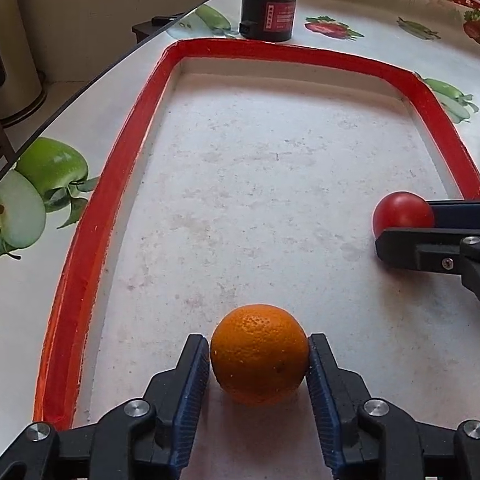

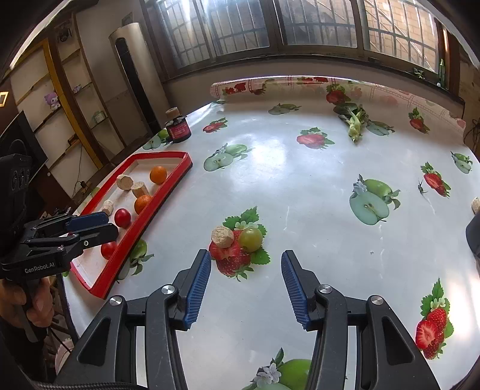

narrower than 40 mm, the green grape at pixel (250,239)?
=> yes
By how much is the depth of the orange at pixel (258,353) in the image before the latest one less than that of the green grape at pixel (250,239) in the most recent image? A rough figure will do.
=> 90 mm
